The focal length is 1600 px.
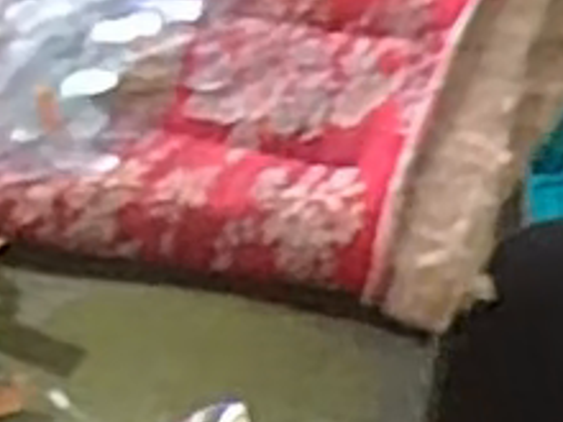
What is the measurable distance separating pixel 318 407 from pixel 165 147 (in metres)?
0.091

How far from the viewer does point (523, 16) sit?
18.04 inches

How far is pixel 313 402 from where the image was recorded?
39.7 cm

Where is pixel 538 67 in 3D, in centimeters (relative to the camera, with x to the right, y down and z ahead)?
(7.3, -4.1, 45.4)

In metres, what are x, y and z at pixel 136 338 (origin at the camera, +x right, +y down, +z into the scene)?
(-0.038, 0.033, 0.418)

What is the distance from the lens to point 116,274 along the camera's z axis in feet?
1.417

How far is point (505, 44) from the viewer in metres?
0.450

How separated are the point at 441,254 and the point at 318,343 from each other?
40 millimetres

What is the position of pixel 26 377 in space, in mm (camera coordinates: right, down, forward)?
(-64, 42, 406)

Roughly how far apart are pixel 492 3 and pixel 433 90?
38 millimetres

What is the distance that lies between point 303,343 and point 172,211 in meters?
0.051

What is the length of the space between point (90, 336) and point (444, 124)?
109mm

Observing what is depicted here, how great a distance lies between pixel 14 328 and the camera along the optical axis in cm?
42.5

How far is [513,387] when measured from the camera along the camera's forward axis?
0.489m

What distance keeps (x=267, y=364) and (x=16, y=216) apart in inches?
3.21

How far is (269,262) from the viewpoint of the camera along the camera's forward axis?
16.32 inches

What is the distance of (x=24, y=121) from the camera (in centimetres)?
45.5

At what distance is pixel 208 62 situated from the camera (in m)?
0.464
